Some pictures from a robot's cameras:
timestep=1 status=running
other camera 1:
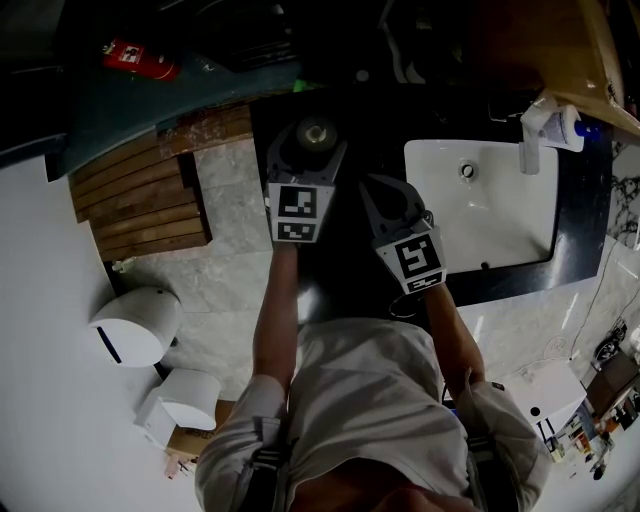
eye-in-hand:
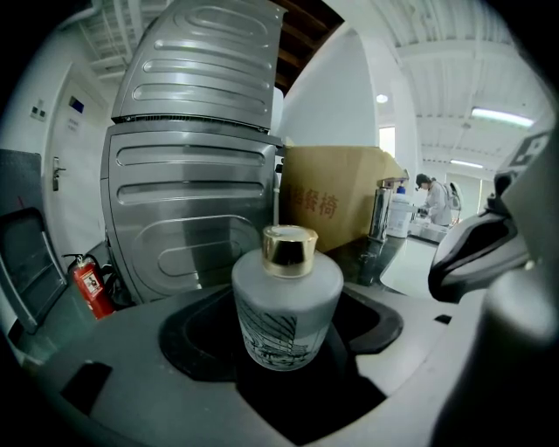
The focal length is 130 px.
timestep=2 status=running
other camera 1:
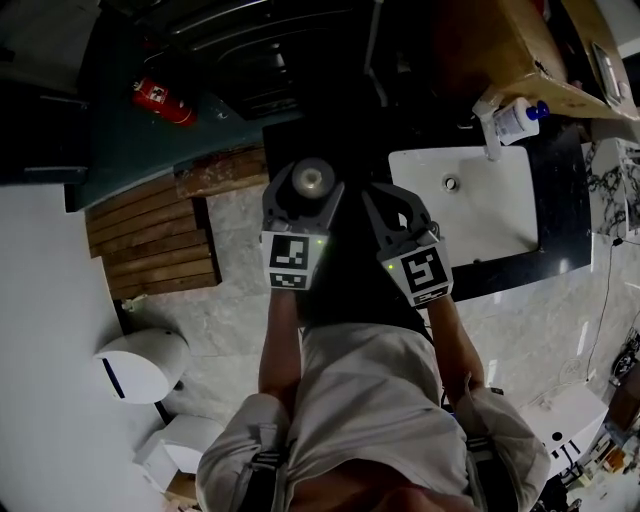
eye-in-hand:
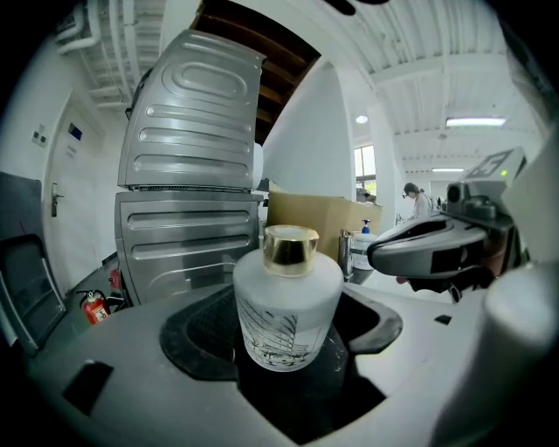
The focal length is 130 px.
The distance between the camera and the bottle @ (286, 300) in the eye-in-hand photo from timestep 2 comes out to 6.2 cm.
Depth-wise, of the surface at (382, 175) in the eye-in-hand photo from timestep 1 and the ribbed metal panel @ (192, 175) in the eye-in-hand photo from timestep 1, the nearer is the ribbed metal panel @ (192, 175) in the eye-in-hand photo from timestep 1.
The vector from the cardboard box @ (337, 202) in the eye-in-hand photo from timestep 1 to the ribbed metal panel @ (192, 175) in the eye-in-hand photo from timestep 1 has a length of 46.1 cm.
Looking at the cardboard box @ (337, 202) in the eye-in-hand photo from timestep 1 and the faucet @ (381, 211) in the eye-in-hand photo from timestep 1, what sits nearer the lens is the faucet.
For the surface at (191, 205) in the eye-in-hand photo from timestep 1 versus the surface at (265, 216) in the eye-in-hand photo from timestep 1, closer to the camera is the surface at (191, 205) in the eye-in-hand photo from timestep 1.
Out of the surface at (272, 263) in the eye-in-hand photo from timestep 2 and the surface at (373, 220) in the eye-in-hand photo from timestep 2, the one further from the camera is the surface at (373, 220) in the eye-in-hand photo from timestep 2.
